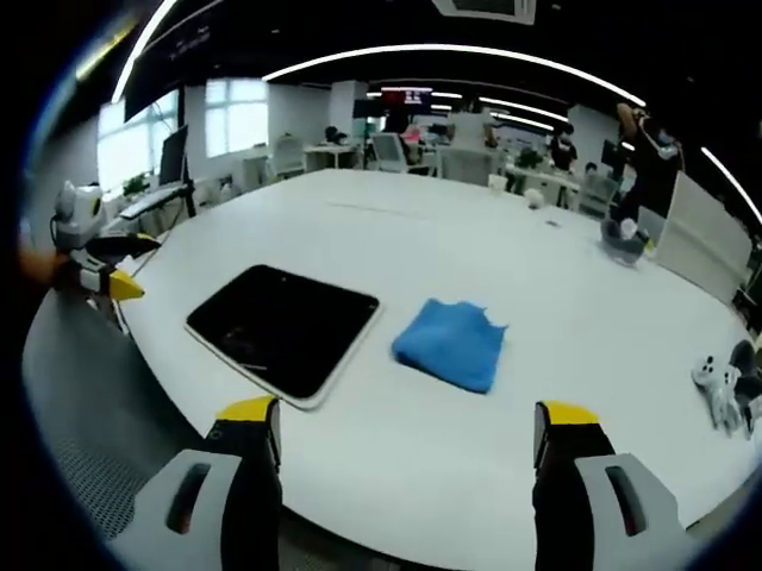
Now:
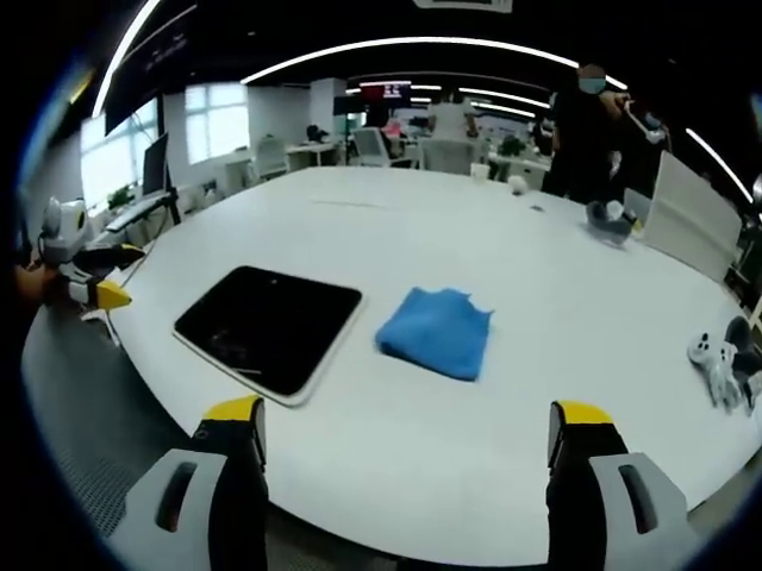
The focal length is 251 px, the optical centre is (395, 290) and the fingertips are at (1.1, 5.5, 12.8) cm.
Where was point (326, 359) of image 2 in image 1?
[342, 365]
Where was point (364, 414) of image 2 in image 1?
[377, 421]
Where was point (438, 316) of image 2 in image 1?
[453, 328]
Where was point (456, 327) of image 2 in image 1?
[470, 340]
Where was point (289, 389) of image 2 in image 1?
[304, 392]
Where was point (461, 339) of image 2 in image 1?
[475, 352]
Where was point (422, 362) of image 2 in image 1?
[436, 373]
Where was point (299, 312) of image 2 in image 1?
[315, 315]
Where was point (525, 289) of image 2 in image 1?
[538, 305]
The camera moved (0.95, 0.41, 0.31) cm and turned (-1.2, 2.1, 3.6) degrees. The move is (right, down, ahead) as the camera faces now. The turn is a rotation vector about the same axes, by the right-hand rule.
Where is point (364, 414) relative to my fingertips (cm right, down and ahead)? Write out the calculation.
In image 1: (377, 421)
Lens distortion: too large to triangulate
Depth by eye ≈ 18.1 cm
Right of the camera ≈ -2.4 cm
Down from the camera ≈ 9.8 cm
Offset = (right, down, depth) - fingertips = (-2.4, 9.8, 18.1) - (1.1, 5.5, 12.8) = (-3.5, 4.3, 5.3) cm
Would closing now pinch that exact spot? no
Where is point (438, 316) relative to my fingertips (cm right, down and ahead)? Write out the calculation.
In image 1: (453, 328)
Lens distortion: small
Corrected for the turn = (453, 328) rotated by (1.2, -2.1, -3.6) degrees = (445, 319)
Disparity in x = 445 - 438 = 7 px, too small to triangulate
Depth by eye ≈ 24.3 cm
Right of the camera = (x - centre x) × depth / focal length = (438 - 395) × 24.3 / 251 = 4.2 cm
Down from the camera = (y - centre y) × depth / focal length = (316 - 290) × 24.3 / 251 = 2.5 cm
Offset = (right, down, depth) - fingertips = (4.2, 2.5, 24.3) - (1.1, 5.5, 12.8) = (3.1, -3.0, 11.5) cm
Would closing now pinch that exact spot? no
